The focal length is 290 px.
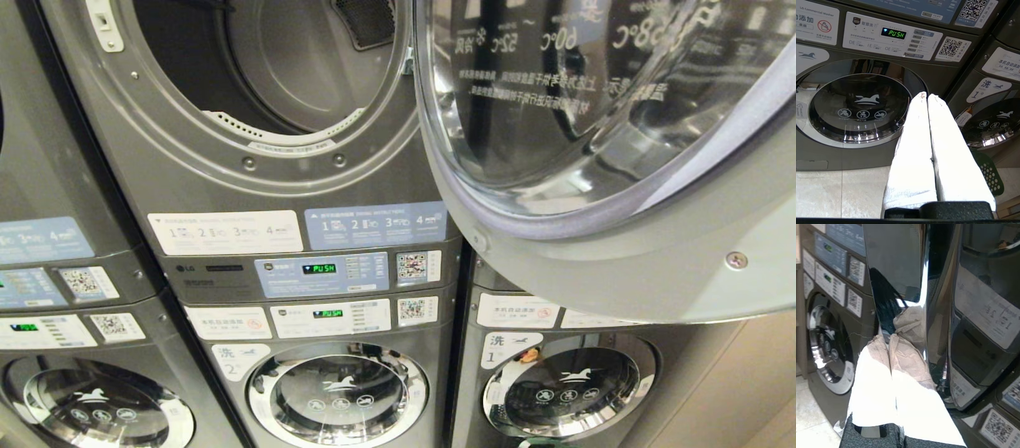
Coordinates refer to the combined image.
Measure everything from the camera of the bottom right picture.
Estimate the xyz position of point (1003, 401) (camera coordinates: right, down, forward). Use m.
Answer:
(0.215, 0.151, 0.705)

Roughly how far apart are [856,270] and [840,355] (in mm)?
471

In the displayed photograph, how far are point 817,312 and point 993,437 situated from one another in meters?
1.078

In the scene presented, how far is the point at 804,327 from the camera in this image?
174.6 cm

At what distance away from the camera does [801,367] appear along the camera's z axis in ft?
6.720

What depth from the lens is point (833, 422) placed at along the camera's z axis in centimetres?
169.9

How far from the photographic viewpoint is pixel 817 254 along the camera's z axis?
131.2 cm

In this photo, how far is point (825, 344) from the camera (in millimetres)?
1511

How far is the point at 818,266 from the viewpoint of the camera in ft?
4.406

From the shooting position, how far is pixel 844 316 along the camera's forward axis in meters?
1.265

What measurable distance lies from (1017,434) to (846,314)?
813 mm

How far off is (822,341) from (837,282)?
434 mm

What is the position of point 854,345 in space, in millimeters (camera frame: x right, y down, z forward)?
(-237, 40, 1272)

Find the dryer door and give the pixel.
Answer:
(909,247)

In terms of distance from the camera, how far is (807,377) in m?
1.943
